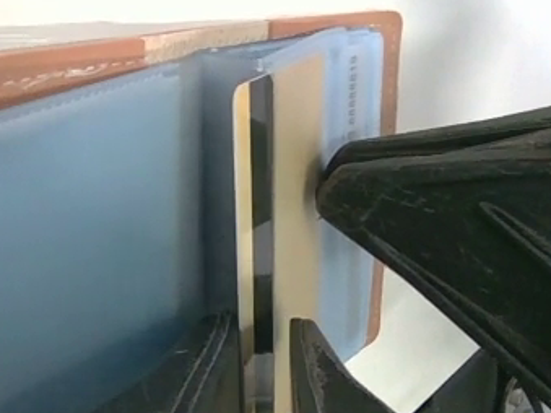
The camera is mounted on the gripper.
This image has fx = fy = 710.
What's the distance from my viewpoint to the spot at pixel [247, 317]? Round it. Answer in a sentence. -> The z-distance from the camera to the spot at pixel [247, 317] is 15 centimetres.
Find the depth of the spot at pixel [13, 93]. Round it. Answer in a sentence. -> The spot at pixel [13, 93] has a depth from the camera of 11 centimetres.
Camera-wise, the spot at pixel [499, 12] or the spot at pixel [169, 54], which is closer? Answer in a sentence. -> Of the spot at pixel [499, 12] and the spot at pixel [169, 54], the one in front from the camera's view is the spot at pixel [169, 54].
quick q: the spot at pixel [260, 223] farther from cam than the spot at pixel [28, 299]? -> Yep.
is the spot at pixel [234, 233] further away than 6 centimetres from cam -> Yep.
